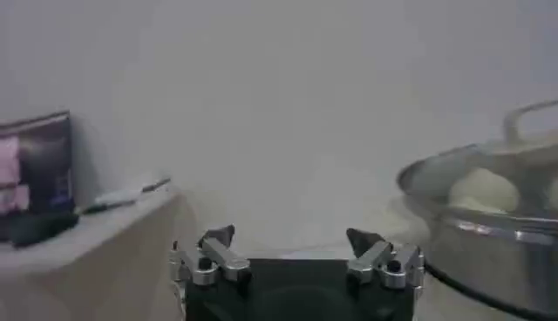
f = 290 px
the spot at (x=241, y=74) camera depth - 657 mm.
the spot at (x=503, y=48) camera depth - 548 mm.
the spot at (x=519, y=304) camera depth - 195 mm.
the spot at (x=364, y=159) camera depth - 638 mm.
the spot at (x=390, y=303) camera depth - 119 mm.
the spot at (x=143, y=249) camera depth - 759 mm.
